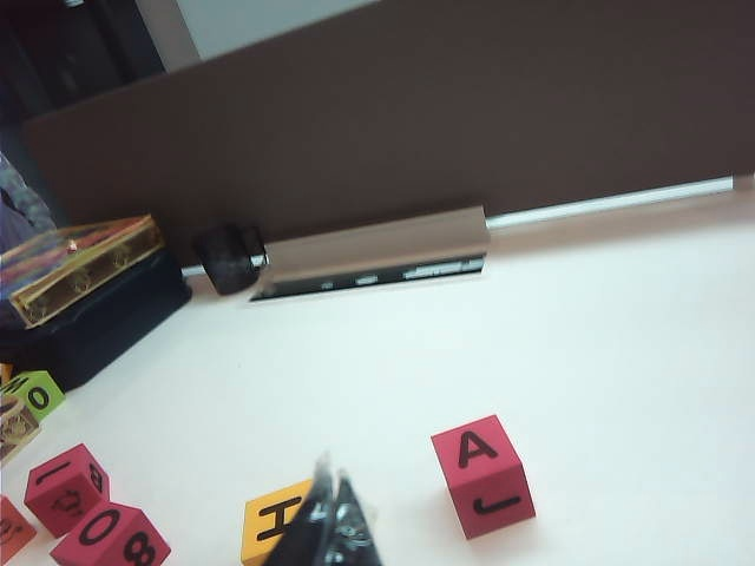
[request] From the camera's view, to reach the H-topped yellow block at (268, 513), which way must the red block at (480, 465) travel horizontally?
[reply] Left
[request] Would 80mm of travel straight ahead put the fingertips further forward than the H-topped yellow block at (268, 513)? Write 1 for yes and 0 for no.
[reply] 0
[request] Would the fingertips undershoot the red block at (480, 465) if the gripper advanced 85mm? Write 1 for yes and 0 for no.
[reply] 1
